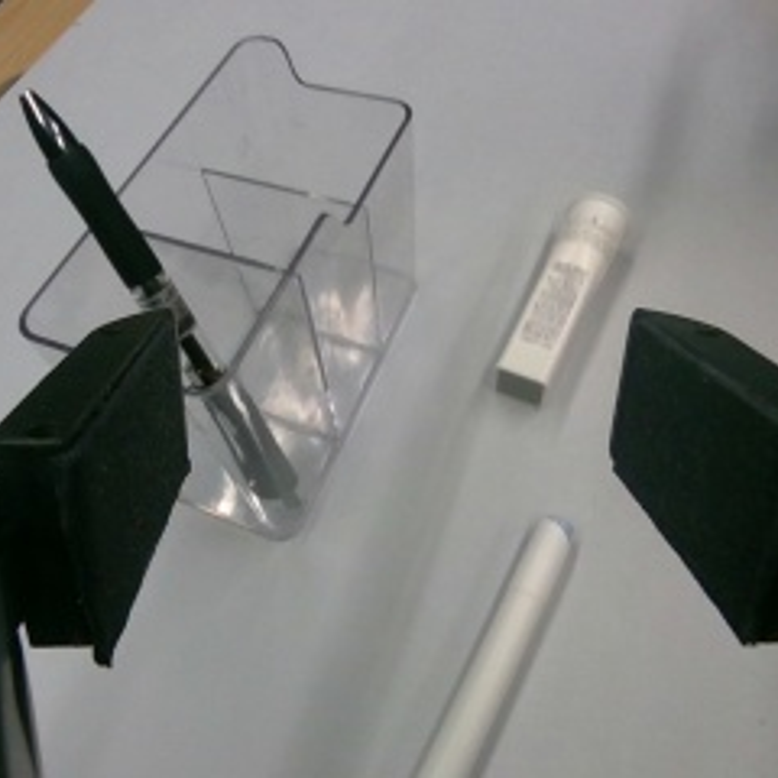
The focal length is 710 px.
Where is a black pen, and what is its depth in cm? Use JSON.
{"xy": [235, 413], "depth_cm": 17.3}
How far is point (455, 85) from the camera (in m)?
0.363
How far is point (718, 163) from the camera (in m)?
0.316
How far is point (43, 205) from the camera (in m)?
0.350
